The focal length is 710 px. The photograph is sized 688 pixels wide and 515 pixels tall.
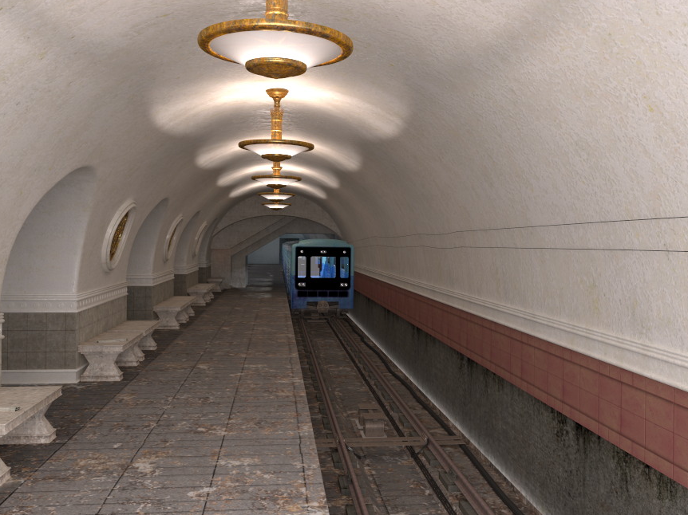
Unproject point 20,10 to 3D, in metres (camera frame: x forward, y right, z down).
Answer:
(4.56, -2.06, -1.58)

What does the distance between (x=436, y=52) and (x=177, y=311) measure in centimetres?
1128

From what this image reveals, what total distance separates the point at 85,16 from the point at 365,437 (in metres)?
8.04

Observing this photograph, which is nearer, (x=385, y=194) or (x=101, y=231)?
(x=101, y=231)

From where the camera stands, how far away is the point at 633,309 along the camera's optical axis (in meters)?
5.57

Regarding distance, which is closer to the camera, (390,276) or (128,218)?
(128,218)

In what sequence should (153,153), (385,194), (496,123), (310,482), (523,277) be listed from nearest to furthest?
1. (310,482)
2. (496,123)
3. (523,277)
4. (153,153)
5. (385,194)

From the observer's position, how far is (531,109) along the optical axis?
5.86m

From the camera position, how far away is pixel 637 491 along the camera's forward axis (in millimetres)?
5760

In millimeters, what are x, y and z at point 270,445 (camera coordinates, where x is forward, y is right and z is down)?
(6939, -715, 1825)

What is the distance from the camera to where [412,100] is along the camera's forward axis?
26.1 ft

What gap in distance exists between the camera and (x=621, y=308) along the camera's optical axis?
578 centimetres

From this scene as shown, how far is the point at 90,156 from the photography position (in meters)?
8.26

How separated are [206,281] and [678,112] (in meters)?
25.2

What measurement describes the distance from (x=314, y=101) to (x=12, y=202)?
4.49 meters

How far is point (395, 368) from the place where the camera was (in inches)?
670

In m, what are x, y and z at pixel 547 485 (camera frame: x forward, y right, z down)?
(7.67, 2.22, 2.48)

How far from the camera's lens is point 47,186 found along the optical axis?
7.54m

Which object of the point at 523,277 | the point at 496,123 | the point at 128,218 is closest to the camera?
the point at 496,123

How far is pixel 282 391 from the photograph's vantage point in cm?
942

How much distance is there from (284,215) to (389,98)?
2086 cm

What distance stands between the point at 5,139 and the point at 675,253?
5.31 meters

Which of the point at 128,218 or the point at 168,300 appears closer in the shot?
the point at 128,218
